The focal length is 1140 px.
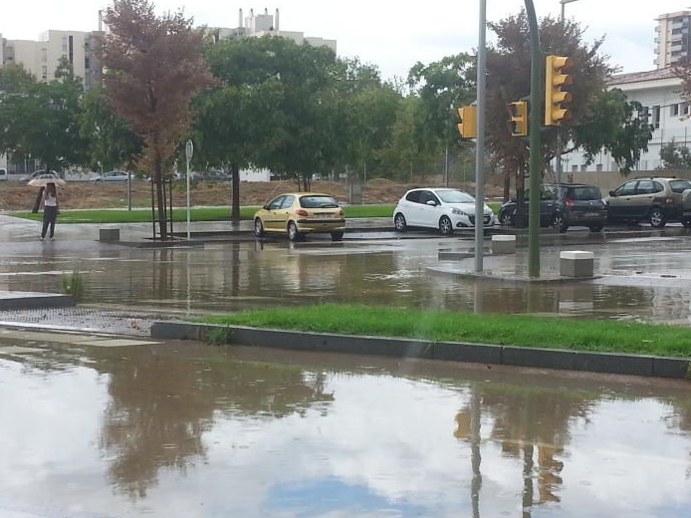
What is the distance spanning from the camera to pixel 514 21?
39.7 metres

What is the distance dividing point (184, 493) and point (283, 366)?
4575 mm

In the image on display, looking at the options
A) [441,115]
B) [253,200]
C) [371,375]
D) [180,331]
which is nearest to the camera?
[371,375]

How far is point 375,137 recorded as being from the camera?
7756 centimetres

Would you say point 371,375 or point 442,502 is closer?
point 442,502

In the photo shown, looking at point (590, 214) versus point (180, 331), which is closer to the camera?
point (180, 331)

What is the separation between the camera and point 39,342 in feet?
42.2

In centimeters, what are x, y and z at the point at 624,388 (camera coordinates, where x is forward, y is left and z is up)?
(967, -238, -111)

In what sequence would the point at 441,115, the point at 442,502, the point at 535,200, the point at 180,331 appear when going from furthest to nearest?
the point at 441,115
the point at 535,200
the point at 180,331
the point at 442,502

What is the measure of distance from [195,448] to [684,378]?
184 inches

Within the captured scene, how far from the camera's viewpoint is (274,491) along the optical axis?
21.2 ft

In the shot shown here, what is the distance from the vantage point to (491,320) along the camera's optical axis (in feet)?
41.9

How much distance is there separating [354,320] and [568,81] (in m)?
8.01

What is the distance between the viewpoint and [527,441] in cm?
771

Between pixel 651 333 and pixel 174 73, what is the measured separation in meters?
24.9

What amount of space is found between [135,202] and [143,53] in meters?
40.1

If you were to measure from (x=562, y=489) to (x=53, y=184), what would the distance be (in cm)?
3070

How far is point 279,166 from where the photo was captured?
149 feet

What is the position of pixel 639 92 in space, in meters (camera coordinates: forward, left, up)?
(78.22, -20.14, 11.41)

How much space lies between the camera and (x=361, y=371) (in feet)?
35.3

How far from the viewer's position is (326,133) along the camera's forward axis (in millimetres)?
45206

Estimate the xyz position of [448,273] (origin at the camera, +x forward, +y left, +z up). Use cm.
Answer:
(2182, -198, -28)
